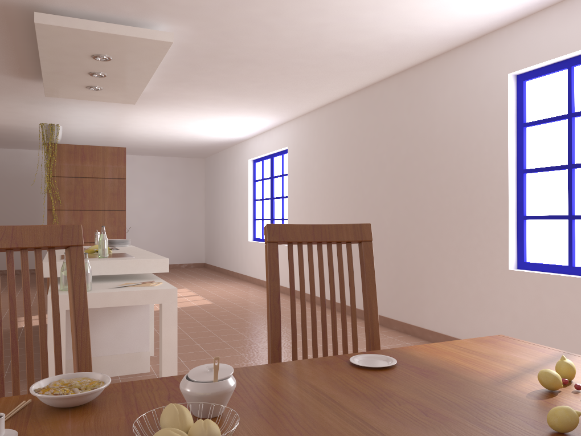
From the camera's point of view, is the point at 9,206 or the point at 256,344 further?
the point at 9,206

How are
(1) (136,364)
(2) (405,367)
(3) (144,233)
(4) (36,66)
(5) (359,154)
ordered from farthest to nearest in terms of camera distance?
(3) (144,233), (5) (359,154), (4) (36,66), (1) (136,364), (2) (405,367)

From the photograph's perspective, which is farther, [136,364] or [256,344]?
[256,344]

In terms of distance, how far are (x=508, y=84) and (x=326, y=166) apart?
9.24ft

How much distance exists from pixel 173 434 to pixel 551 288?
3.28m

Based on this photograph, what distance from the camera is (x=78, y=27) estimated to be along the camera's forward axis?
339 centimetres

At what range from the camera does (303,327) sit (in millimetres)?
1467

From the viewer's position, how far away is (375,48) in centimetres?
420

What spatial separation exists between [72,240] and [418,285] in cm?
382

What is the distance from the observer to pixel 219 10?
11.3 feet

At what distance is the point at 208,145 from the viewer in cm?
953

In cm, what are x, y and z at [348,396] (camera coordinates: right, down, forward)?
(11, 34, 95)

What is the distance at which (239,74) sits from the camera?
4.93 metres

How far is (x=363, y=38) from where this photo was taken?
396 centimetres

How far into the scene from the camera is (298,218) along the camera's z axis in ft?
22.9

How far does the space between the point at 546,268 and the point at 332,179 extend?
9.84 feet

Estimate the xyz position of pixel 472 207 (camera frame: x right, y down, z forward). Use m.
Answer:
(1.45, -0.08, 4.02)

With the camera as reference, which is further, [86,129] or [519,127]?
[86,129]

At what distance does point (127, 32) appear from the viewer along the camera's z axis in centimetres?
352

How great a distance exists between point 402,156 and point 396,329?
1678mm

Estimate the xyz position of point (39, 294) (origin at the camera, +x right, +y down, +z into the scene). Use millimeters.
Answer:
(-598, 183, 1204)

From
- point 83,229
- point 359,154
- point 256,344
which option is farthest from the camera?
point 83,229

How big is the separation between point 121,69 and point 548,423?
14.0 feet
